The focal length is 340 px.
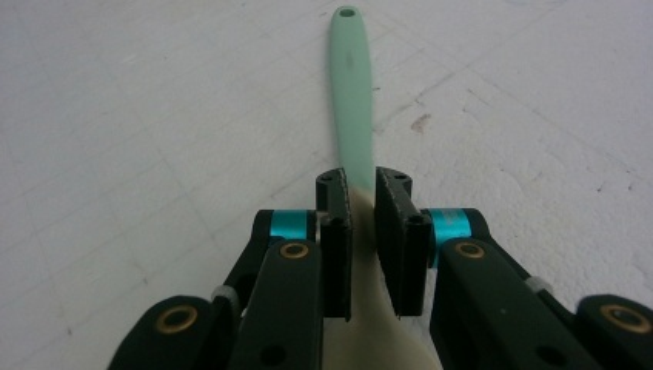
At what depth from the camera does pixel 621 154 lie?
0.394ft

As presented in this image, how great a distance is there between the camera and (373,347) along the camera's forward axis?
0.078m

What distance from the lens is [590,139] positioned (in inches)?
4.90

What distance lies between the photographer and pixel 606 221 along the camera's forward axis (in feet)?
0.350

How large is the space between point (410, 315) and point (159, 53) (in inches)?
6.21

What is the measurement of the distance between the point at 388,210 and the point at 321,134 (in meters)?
0.056

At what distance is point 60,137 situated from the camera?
13.5 cm

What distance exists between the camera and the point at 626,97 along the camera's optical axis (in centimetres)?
13.4

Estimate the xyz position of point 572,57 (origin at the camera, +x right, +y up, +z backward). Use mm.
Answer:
(110, 56, -148)

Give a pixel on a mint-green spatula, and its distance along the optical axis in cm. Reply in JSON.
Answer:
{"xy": [351, 93], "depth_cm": 13.9}

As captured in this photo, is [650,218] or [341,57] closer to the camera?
[650,218]

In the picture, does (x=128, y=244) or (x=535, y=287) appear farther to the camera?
(x=128, y=244)

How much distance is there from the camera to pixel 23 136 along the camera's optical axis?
13.6 centimetres

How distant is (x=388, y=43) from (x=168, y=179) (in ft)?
0.373

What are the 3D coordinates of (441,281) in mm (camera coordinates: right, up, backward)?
(23, -19, -67)

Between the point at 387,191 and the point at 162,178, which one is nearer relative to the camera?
the point at 387,191

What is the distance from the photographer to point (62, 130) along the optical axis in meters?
0.136

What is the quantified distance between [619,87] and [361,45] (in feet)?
0.358
